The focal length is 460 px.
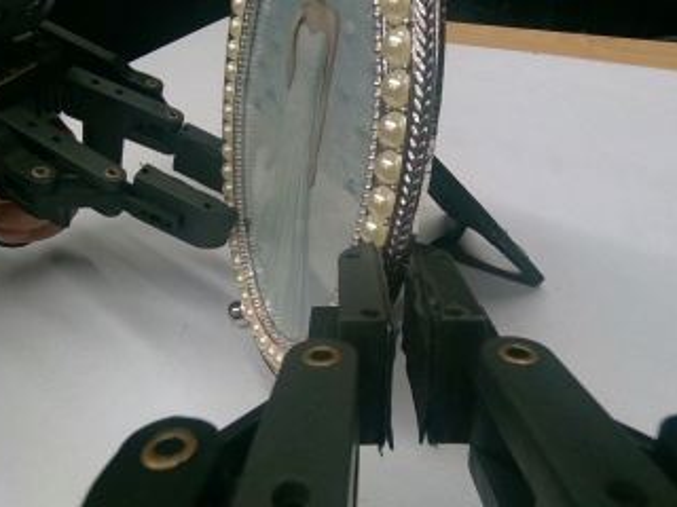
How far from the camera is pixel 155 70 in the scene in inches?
19.00

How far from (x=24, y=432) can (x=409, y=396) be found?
0.525 feet

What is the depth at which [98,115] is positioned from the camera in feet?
0.669

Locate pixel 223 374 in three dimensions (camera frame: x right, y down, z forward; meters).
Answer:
(-0.049, 0.052, 0.197)

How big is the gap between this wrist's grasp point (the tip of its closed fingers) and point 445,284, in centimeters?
2.6

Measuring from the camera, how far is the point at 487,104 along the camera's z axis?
1.046 ft

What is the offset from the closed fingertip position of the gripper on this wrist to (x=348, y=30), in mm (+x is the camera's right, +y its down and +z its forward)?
(-9, -63, 4)

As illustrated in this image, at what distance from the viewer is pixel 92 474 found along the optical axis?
0.573ft

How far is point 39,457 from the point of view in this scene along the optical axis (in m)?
0.183

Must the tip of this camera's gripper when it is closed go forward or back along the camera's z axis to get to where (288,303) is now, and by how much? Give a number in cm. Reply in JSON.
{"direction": "forward", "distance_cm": 6.3}

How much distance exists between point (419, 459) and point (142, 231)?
8.26 inches

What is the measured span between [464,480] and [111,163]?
17.0 cm

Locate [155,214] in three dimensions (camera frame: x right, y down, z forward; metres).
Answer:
(-0.073, -0.016, 0.185)

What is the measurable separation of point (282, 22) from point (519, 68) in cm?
25.1

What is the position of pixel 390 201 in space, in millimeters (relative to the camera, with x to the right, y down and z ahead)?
(12, -12, 103)

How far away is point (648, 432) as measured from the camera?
14.9 cm

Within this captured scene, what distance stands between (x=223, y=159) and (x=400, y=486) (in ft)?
0.490

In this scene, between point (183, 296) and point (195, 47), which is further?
point (195, 47)

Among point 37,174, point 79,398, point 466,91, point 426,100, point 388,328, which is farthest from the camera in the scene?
point 466,91

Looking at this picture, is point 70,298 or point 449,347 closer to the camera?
point 449,347

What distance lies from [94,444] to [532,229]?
0.216 meters

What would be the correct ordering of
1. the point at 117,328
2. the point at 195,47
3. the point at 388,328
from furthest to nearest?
the point at 195,47 > the point at 117,328 > the point at 388,328

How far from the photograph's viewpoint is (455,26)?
1.450 feet

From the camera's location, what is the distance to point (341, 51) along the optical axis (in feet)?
0.395

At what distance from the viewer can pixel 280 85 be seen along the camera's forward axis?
17.0cm

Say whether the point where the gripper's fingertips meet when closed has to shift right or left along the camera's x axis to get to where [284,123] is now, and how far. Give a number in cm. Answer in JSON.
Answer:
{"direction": "left", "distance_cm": 3.1}

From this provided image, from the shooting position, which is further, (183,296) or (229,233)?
(183,296)
